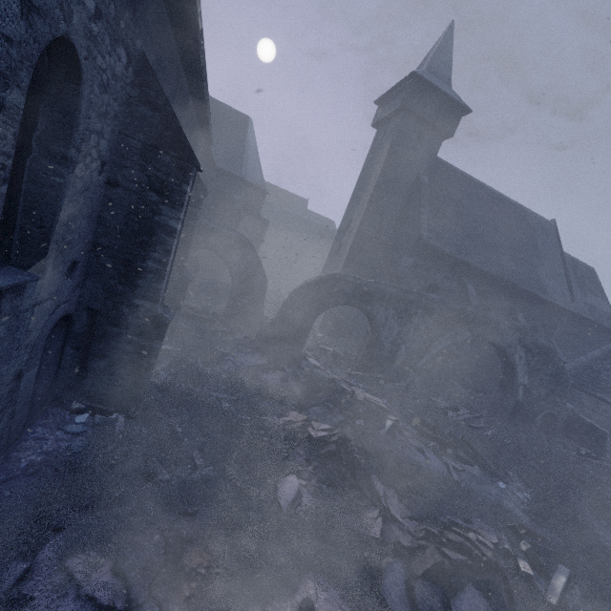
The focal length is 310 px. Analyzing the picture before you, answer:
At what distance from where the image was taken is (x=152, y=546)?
366 centimetres

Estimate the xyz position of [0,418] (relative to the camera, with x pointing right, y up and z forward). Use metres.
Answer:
(-4.07, -1.51, 4.07)

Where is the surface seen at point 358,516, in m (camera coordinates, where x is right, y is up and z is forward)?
(0.95, -3.76, 5.46)

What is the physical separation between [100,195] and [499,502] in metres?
11.5

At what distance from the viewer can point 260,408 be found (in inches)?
300

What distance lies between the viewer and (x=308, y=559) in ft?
14.3

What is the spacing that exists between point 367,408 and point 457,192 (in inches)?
660

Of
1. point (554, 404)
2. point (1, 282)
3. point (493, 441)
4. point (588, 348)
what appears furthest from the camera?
point (588, 348)

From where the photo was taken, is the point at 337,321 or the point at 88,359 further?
the point at 337,321

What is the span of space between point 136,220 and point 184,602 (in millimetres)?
5257

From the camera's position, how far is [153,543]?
12.0ft

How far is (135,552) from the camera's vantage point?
3551 mm

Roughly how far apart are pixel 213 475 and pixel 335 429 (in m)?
3.15

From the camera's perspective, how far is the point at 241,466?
5387 millimetres

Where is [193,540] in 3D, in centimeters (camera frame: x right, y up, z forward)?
(-148, -311, 403)

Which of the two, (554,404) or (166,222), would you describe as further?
(554,404)

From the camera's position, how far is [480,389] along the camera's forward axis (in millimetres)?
19609

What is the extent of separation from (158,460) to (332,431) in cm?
379

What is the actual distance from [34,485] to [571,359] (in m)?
29.6

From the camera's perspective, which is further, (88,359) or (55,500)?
(88,359)

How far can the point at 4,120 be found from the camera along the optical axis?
102 inches

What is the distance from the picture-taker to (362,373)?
13.1 metres

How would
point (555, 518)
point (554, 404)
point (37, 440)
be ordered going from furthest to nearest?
point (554, 404) > point (555, 518) > point (37, 440)
